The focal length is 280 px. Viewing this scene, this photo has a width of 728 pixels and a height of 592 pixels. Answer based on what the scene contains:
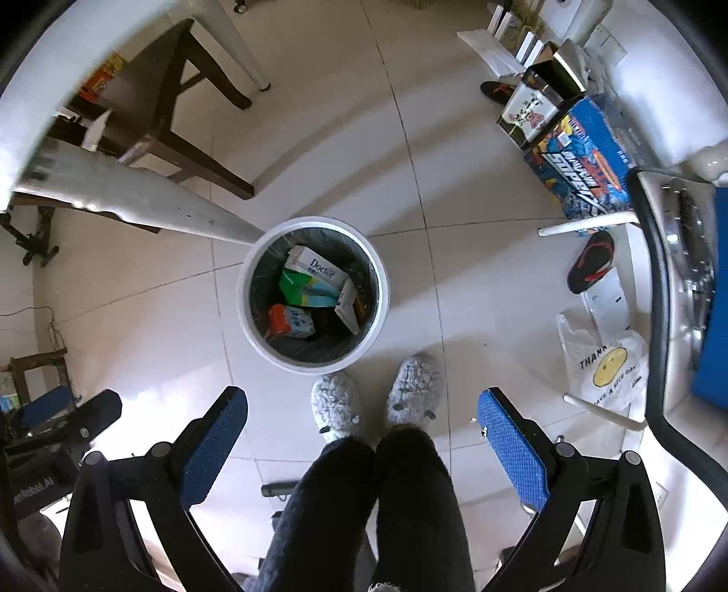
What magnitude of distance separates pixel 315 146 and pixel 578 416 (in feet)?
3.722

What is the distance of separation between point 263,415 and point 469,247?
72.5cm

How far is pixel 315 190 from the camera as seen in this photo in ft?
2.261

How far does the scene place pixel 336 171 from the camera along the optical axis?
2.236 feet

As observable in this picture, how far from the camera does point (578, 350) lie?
57.4cm

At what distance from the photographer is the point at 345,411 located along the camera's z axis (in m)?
0.624

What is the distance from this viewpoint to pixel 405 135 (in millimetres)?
658

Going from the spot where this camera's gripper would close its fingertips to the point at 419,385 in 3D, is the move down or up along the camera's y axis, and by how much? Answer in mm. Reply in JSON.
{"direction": "down", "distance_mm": 142}

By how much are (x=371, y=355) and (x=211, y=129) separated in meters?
0.905

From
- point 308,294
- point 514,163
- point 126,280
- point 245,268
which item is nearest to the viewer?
point 245,268

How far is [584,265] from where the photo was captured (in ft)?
1.977

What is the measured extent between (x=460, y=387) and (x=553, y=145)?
0.666 metres

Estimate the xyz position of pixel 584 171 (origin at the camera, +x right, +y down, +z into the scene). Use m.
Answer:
(0.513, -0.312, 0.437)

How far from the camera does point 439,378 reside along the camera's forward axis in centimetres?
63.0

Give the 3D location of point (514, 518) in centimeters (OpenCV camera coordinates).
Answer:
(53.5, 74.3, 66.7)

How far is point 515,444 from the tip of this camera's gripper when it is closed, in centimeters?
7.4

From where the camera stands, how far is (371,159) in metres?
0.671

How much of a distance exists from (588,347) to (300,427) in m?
0.817

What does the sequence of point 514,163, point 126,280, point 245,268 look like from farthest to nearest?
point 126,280, point 514,163, point 245,268

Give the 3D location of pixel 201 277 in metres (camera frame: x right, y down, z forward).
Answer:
(-0.478, -0.089, 0.733)

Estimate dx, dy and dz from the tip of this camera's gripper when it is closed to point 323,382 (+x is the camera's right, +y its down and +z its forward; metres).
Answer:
(-0.097, 0.148, 0.540)

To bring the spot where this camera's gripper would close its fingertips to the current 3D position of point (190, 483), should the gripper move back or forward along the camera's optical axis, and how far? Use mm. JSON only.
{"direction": "back", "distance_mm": 69}

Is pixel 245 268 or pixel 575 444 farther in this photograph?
pixel 575 444

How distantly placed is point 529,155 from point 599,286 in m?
0.427

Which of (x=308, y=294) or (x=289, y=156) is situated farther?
(x=289, y=156)

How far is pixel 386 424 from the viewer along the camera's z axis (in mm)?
627

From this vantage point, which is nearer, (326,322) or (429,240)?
(326,322)
